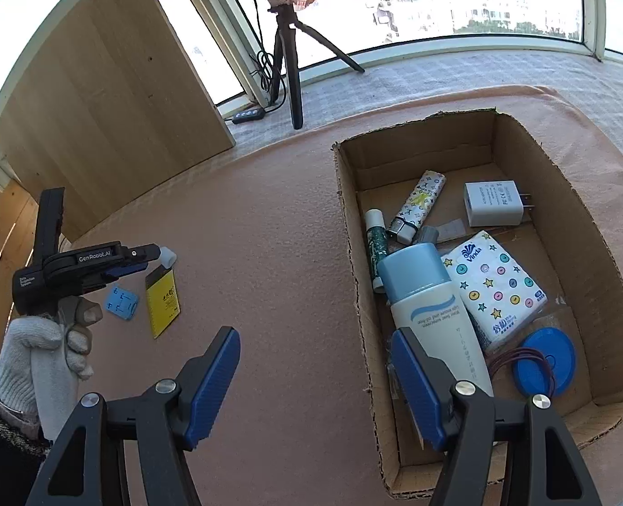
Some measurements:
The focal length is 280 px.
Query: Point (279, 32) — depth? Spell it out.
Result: Thirty-one centimetres
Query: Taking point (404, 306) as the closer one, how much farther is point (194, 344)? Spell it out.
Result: Ten centimetres
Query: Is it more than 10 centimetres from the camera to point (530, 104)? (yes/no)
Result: Yes
